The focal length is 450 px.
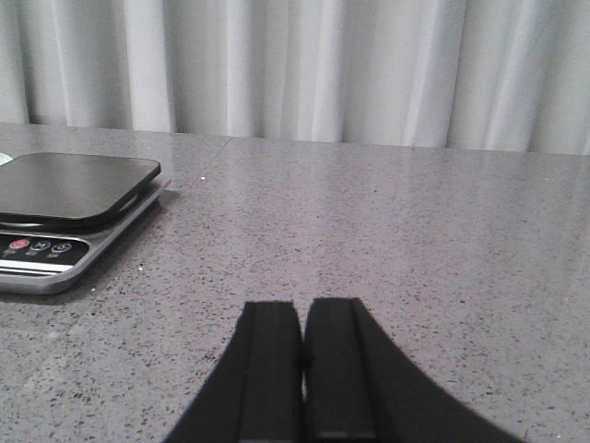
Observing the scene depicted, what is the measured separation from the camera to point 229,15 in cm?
64.0

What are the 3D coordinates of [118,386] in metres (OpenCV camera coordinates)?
(-0.087, 0.088, 0.230)

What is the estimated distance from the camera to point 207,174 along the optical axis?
0.53 metres

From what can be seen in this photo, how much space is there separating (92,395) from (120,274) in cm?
11.1

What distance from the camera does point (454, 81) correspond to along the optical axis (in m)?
0.66

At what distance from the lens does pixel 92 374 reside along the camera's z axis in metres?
0.24

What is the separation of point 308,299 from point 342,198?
19.2cm

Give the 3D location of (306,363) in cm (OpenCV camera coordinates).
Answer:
(0.3, 2.9, 8.6)

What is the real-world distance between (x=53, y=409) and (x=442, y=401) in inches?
8.25

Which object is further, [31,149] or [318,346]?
[31,149]

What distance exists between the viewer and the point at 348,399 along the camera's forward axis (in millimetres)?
74

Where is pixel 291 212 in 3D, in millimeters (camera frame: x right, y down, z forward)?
(0, 2, 439)

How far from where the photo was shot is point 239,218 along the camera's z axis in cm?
42.0

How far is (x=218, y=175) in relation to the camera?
1.733 ft

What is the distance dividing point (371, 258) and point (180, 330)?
0.16 meters

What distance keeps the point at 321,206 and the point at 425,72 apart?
317 millimetres

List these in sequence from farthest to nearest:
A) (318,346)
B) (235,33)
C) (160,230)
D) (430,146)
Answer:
(430,146), (235,33), (160,230), (318,346)

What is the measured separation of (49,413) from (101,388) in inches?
0.96

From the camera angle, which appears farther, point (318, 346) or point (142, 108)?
point (142, 108)

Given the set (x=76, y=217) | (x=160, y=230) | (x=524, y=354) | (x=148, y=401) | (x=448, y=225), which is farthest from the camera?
(x=448, y=225)

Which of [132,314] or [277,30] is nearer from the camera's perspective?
[132,314]

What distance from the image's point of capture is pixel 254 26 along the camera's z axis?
65.0 cm

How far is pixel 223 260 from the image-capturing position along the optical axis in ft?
1.14
